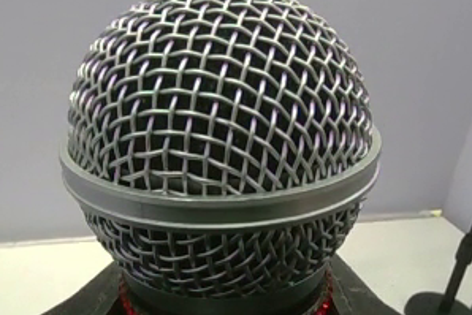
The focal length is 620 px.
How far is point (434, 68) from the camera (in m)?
1.123
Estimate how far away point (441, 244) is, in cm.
115.5
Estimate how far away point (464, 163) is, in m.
1.255
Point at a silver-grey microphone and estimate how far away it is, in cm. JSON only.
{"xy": [219, 155], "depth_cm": 8.3}
